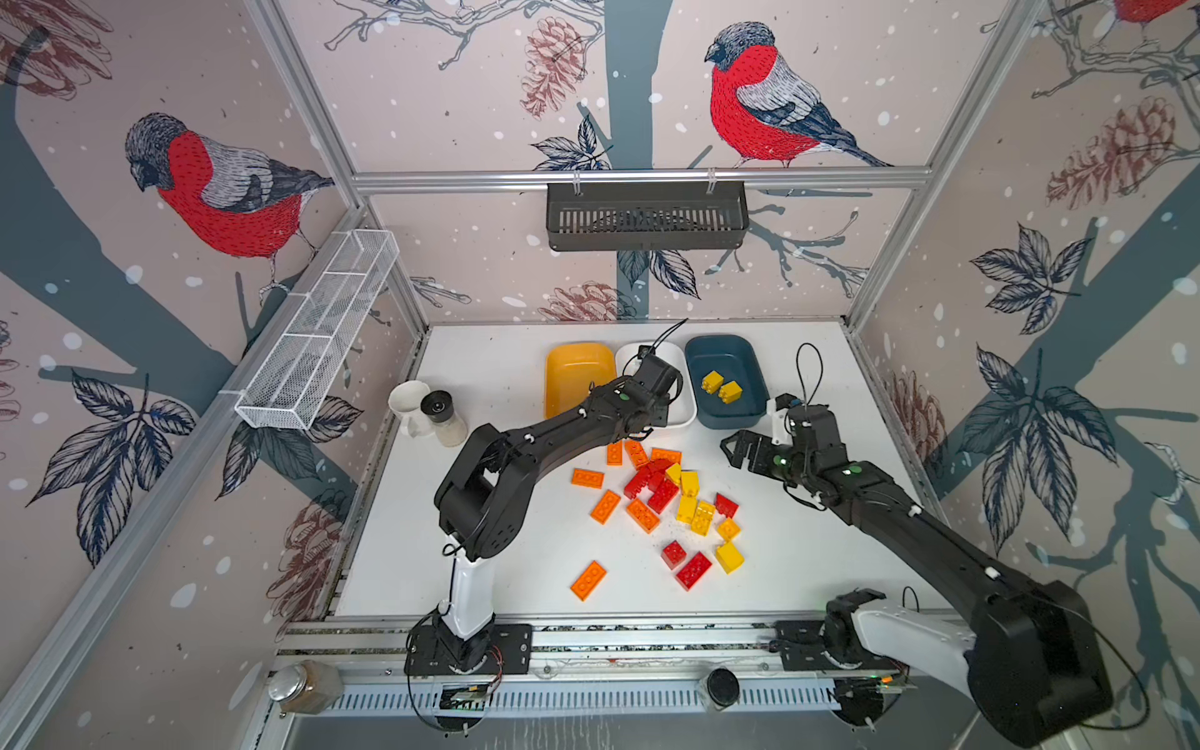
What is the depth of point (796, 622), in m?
0.765
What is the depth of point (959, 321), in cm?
89.8
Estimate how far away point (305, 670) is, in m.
0.650
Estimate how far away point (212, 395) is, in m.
0.636
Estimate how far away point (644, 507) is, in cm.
89.4
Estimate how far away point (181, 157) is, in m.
0.608
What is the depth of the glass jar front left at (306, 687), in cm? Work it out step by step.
Opposite edges: (303, 659), (308, 715)
Physical size ≈ 8.1 cm
Size in the image = √((308 − 303)² + (715 − 659)²) = 56 px
Focal length ≈ 450 px
Depth = focal length × physical size / size in the image = 450 × 8.1 / 56 = 65.1 cm
